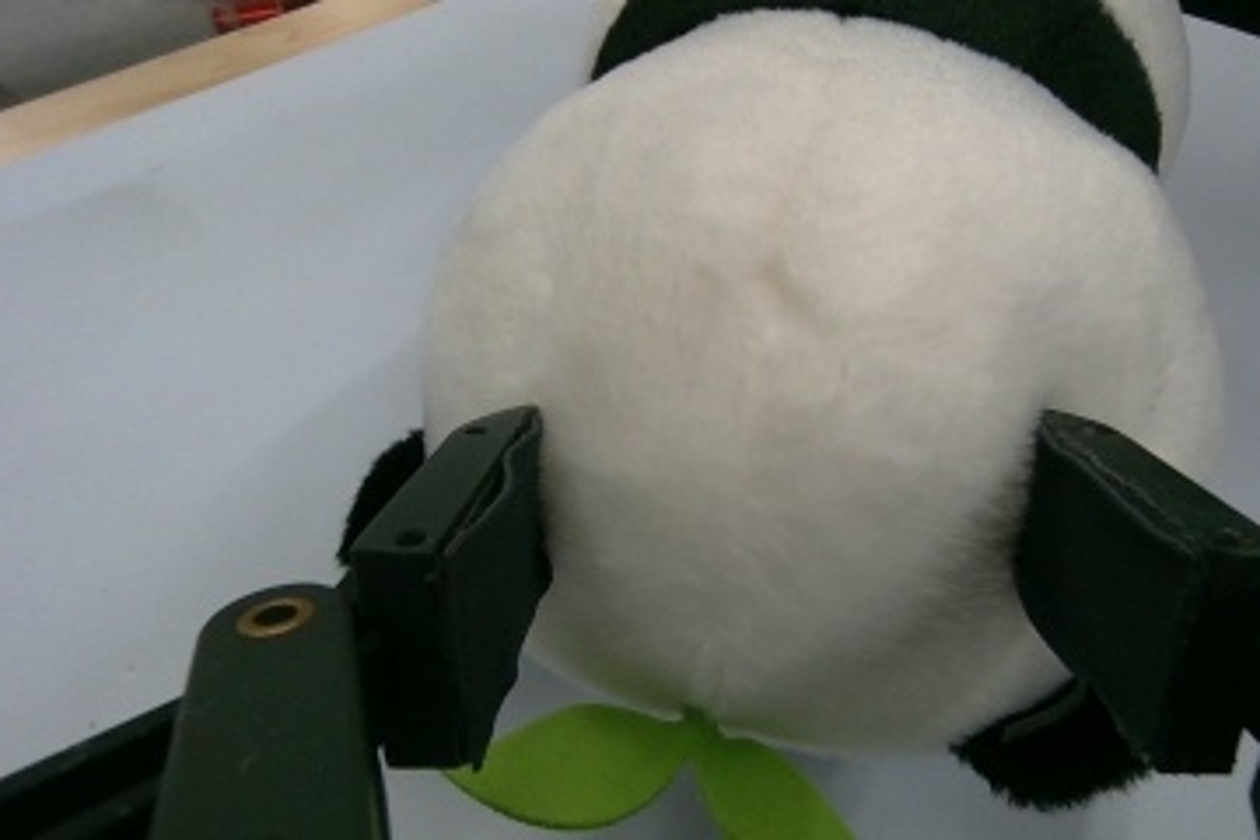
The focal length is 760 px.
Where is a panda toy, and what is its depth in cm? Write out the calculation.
Location: (820, 253)
Edges: (428, 404), (1216, 404)
Size in pixels = 1216 - 428 = 788 px
Physical size ~ 11.7 cm
Distance = focal length * physical size / size in pixels = 760 * 11.7 / 788 = 11.3 cm
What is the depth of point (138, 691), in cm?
15.1
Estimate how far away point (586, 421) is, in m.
0.099
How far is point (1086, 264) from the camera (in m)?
0.098
